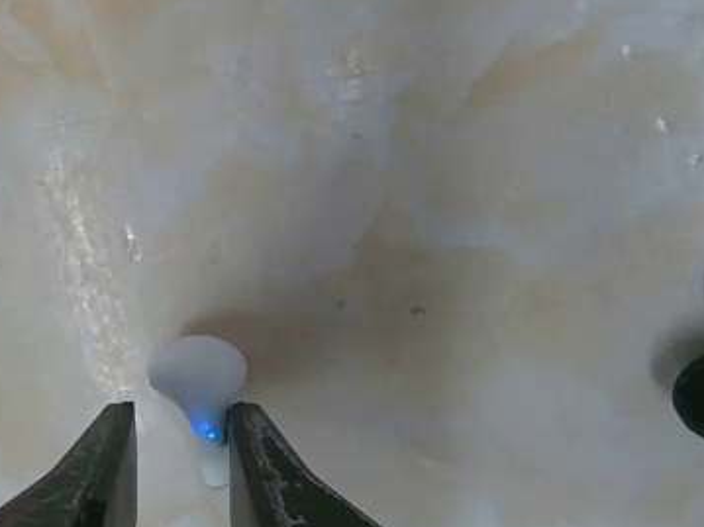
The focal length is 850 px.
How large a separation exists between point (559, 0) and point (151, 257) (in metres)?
0.078

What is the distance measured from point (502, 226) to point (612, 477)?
0.046m

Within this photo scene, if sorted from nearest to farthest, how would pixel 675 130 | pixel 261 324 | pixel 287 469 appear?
pixel 287 469
pixel 675 130
pixel 261 324

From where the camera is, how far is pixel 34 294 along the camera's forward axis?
159 millimetres

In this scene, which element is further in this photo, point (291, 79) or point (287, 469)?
point (291, 79)

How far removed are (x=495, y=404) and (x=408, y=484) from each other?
22mm

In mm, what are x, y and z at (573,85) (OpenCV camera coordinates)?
(31, -26, 132)

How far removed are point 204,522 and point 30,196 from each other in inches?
2.87

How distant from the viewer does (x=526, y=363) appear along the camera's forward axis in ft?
0.475

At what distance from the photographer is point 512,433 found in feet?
0.488

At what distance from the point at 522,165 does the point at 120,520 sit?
8.1 centimetres

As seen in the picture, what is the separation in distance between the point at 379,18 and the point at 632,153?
1.67 inches

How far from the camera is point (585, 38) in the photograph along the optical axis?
0.130 m

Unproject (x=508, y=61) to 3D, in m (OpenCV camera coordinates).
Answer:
(0.022, -0.030, 0.132)

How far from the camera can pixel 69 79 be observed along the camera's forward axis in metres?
0.145

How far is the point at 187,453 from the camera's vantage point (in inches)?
6.39

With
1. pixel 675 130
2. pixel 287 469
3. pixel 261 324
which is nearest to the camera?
pixel 287 469

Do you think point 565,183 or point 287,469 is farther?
point 565,183

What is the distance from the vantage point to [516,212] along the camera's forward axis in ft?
0.454

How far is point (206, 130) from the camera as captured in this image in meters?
0.143

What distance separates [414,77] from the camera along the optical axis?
0.135 m

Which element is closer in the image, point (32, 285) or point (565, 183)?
point (565, 183)

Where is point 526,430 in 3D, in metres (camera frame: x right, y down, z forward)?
(0.029, 0.028, 0.148)
